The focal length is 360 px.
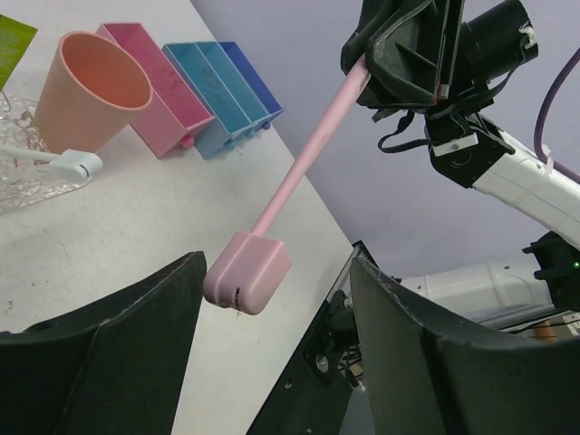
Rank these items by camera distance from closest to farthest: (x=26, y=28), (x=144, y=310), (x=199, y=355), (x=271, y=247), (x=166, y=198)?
(x=144, y=310), (x=271, y=247), (x=26, y=28), (x=199, y=355), (x=166, y=198)

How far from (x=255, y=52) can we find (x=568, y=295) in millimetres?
746

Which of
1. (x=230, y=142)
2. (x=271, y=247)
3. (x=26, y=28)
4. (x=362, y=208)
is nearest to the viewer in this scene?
(x=271, y=247)

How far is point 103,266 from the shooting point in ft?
1.253

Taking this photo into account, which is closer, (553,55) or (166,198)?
(166,198)

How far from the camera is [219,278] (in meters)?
0.130

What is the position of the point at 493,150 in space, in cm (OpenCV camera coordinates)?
(20.5, -7.1, 35.3)

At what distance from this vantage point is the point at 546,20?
601 millimetres

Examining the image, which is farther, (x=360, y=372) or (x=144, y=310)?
(x=360, y=372)

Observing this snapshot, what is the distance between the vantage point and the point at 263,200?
66.3 cm

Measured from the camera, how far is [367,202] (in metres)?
0.836

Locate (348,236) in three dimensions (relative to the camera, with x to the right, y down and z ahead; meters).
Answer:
(0.150, 0.036, 0.886)

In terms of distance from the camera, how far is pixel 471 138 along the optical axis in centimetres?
34.2

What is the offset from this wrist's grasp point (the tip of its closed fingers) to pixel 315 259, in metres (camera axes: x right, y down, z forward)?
(0.060, 0.058, 0.561)

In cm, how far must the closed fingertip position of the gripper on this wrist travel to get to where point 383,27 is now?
15.7

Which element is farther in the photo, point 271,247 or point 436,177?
point 436,177

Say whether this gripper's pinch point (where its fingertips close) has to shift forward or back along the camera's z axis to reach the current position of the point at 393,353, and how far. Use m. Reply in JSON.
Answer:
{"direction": "back", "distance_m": 0.063}

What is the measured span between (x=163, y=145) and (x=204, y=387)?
12.61 inches

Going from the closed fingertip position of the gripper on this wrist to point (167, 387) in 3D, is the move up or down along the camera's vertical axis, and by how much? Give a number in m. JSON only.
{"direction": "down", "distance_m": 0.033}

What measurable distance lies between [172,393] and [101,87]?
14.69 inches

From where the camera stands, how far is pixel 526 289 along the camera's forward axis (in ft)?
1.507

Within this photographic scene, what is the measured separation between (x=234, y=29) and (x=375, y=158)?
441 mm

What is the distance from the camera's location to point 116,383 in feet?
0.251

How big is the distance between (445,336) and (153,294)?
0.073m

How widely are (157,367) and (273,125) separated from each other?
0.809m

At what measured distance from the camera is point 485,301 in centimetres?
48.7

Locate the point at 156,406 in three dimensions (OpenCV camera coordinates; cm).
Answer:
(-3.7, 5.2, 9.9)
